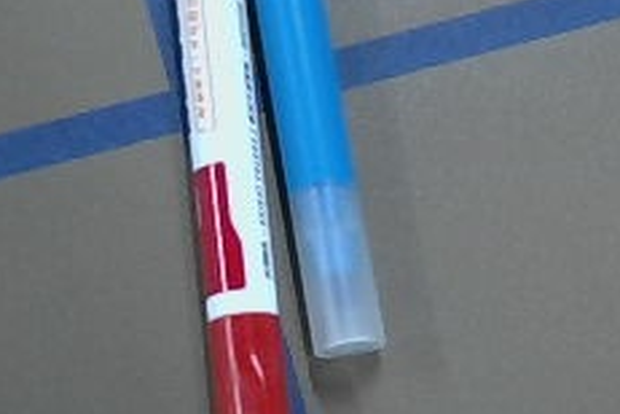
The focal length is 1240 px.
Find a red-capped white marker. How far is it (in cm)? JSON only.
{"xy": [240, 280], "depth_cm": 25.7}
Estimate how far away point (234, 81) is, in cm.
26.6
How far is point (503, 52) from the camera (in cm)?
28.2
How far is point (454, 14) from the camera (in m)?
0.28
